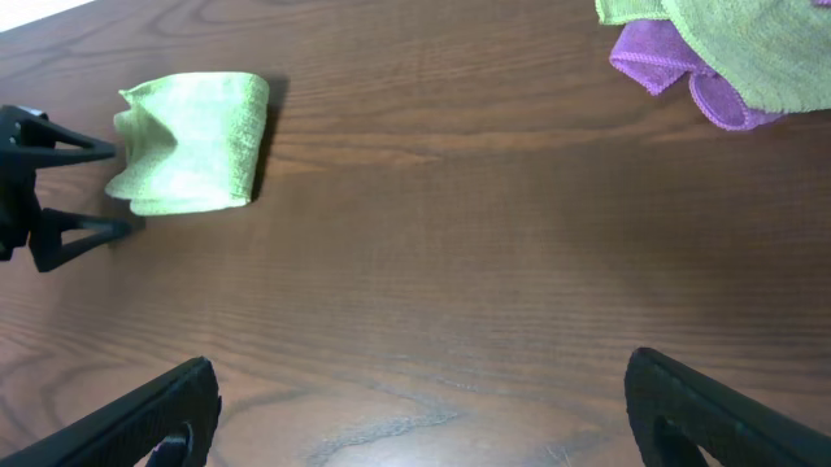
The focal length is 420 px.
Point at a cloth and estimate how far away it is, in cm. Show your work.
Pixel: (191, 125)
Edges: (186, 74), (186, 212)
Span in the image = 212 - 74 = 138 px
True span ≈ 13.1 cm
Distance = focal length * true span / span in the image = 420 * 13.1 / 138 = 39.9 cm
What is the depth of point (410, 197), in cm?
32.6
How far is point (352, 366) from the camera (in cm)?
29.6
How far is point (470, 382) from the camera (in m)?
0.264
